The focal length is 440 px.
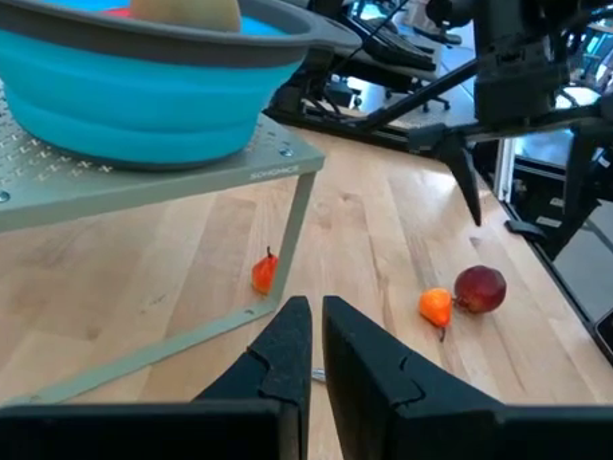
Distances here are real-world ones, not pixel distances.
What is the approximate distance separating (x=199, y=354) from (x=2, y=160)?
0.621 feet

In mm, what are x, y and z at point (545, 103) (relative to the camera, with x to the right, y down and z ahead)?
(188, -100, 357)

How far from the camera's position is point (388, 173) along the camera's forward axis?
69.9 centimetres

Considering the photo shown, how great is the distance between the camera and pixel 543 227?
855 millimetres

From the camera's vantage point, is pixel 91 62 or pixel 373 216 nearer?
pixel 91 62

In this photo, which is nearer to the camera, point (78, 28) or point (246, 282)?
point (78, 28)

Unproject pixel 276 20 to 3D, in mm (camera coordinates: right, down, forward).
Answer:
(-20, -139, 289)

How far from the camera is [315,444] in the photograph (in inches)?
11.30

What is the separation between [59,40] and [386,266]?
0.389 meters

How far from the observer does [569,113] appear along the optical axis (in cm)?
36.4

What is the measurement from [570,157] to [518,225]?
0.292 meters

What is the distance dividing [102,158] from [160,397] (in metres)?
0.167

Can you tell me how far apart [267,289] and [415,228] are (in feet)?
0.839

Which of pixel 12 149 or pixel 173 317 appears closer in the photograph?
pixel 12 149

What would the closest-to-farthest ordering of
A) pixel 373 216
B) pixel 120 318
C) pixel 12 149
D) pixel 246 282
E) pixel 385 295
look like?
pixel 12 149
pixel 120 318
pixel 246 282
pixel 385 295
pixel 373 216

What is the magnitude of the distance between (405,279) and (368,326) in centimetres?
39.8

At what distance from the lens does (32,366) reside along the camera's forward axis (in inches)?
10.89

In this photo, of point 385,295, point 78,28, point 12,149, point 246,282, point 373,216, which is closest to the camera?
point 78,28

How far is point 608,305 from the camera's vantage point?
213.2 centimetres

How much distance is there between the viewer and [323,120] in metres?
0.775

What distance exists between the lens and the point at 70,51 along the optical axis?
0.161m

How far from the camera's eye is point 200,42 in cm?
16.6

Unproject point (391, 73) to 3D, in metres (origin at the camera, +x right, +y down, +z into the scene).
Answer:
(0.206, -0.388, 1.096)
